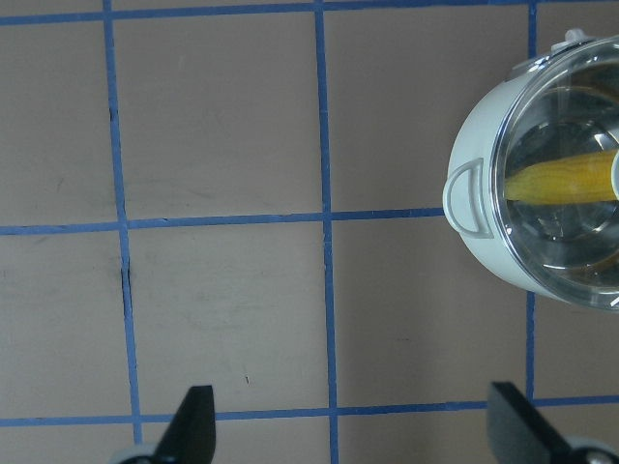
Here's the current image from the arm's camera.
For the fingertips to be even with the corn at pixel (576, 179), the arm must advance 0.283 m.
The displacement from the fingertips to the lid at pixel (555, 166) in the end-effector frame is 0.227 m to the right, 0.093 m up and 0.290 m forward.
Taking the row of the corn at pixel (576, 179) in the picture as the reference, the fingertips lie below it.
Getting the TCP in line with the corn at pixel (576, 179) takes 0.245 m to the right and 0.081 m up.
